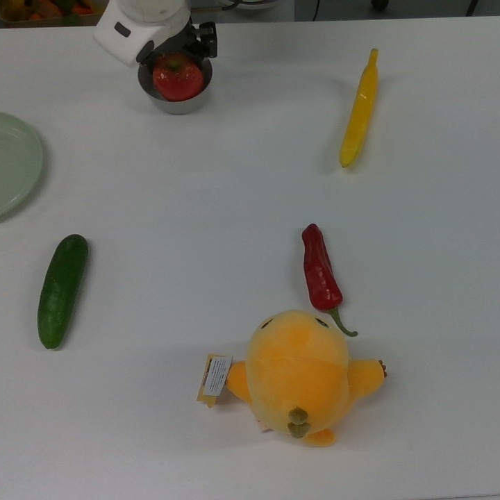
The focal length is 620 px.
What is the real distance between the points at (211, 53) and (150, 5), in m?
0.205
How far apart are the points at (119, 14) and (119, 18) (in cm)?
0.5
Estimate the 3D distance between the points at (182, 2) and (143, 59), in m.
0.190
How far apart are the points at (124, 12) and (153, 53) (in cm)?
12.9
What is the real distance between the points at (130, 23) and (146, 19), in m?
0.025
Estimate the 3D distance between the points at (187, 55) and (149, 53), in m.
0.053
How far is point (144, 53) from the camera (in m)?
0.777
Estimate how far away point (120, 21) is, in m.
0.758
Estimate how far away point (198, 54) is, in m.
0.919
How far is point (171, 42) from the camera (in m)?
0.825
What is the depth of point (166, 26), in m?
0.764
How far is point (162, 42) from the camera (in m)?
0.817
